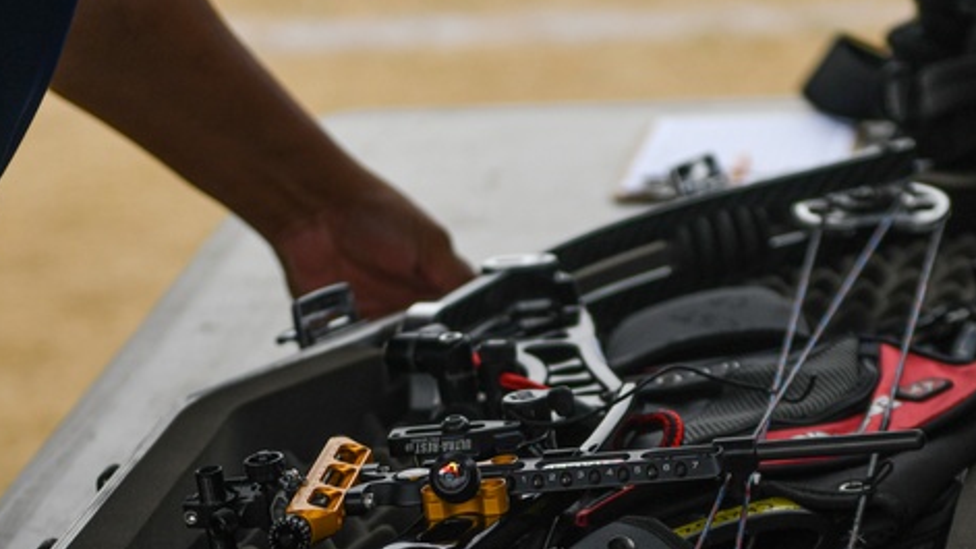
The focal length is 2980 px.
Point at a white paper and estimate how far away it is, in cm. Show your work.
Pixel: (734, 148)
Edges: (626, 166), (854, 129)
Span in the image = √((854 - 626)² + (166 - 129)²) = 231 px
Physical span ≈ 20.3 cm
Depth = focal length · physical span / span in the image = 2980 · 20.3 / 231 = 261.9 cm
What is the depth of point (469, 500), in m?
1.724
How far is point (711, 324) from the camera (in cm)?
200.9
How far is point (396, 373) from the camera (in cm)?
193.9
